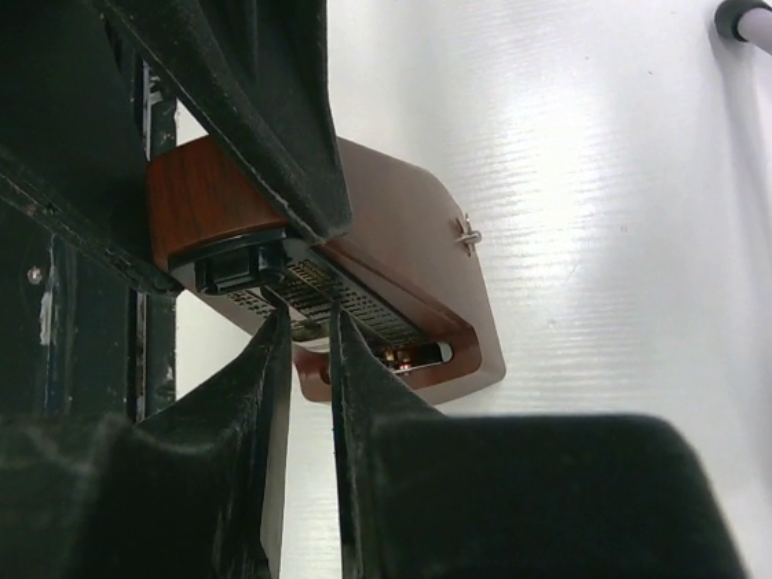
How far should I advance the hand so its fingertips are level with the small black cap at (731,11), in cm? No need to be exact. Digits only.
17

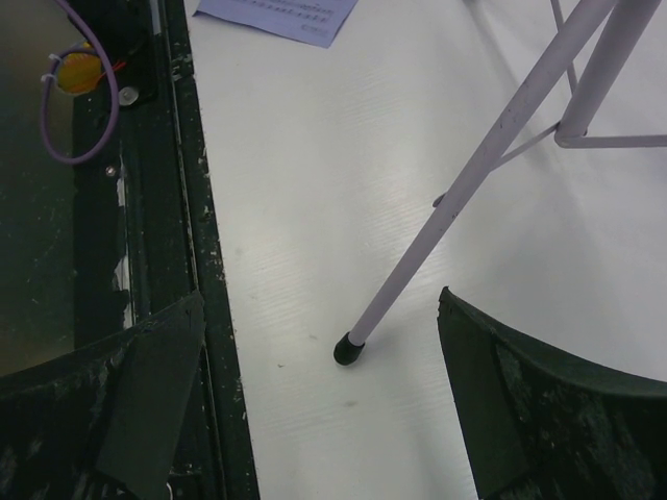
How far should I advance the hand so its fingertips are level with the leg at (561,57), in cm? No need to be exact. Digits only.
10

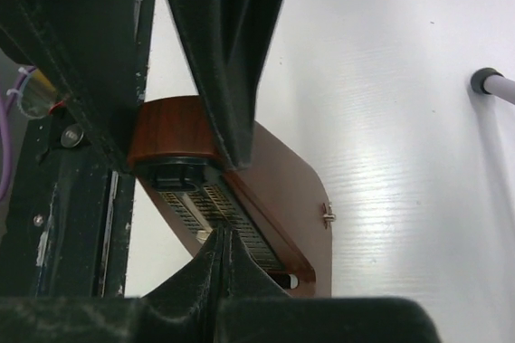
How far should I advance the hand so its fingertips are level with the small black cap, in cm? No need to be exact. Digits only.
17

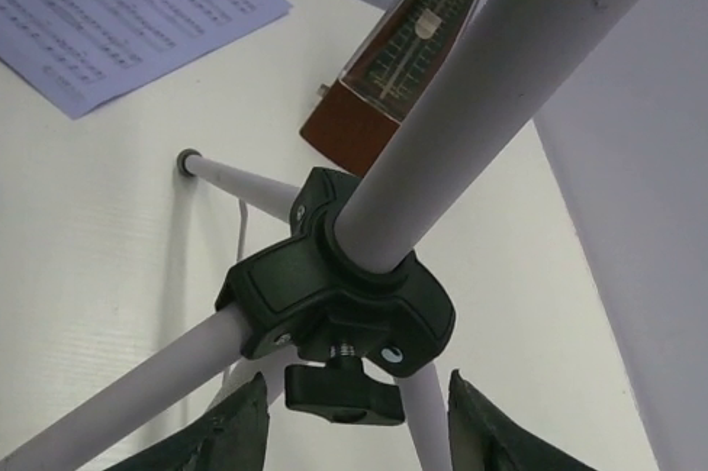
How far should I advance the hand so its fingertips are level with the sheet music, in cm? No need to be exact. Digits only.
38

